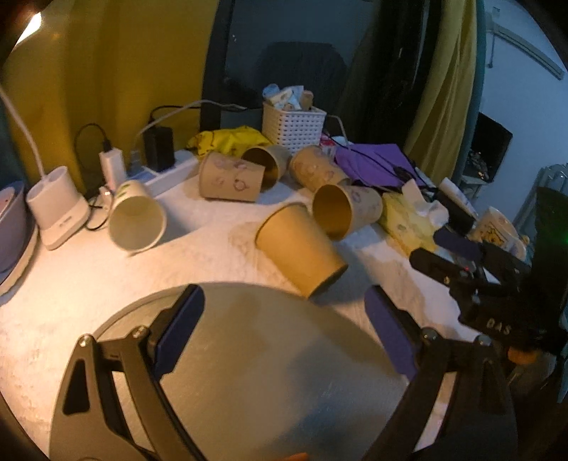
Of the plain brown paper cup at (302, 248) and the grey round plate at (269, 372), the one in front from the camera's view is the grey round plate.
By my estimate, the spot at (200, 272) is 0.216 m from the camera.
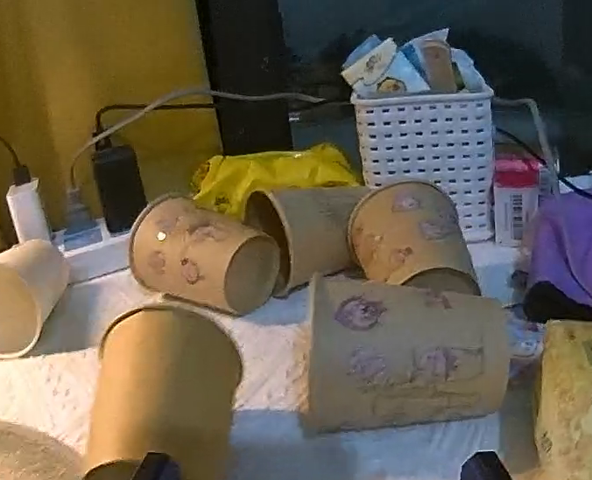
Of the spot at (534, 295) and the white basket at (428, 152), the one in front from the camera's view is the spot at (534, 295).
By my estimate, the spot at (543, 397) is 0.189 m from the camera.
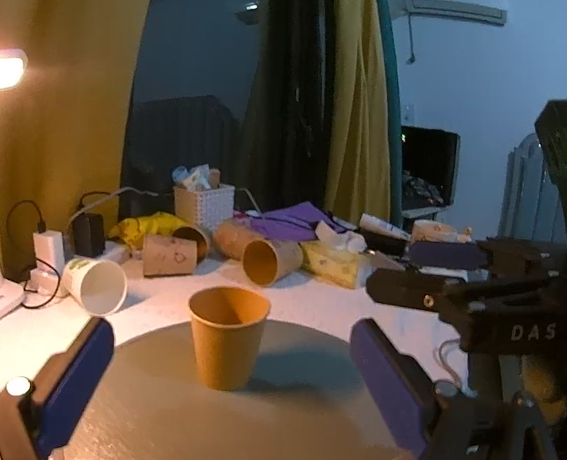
Of the spot at (378, 233) and the air conditioner at (457, 9), the one in front from the camera's view is the spot at (378, 233).
By my estimate, the spot at (165, 292) is 0.429 m from the camera.
